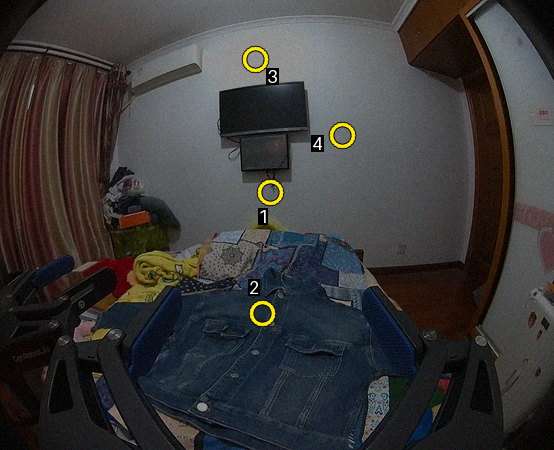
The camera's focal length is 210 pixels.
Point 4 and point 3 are 105 cm apart.
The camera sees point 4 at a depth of 155 cm.
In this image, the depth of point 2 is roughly 54 cm.
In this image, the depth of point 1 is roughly 177 cm.
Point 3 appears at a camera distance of 146 cm.
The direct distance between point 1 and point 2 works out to 134 cm.
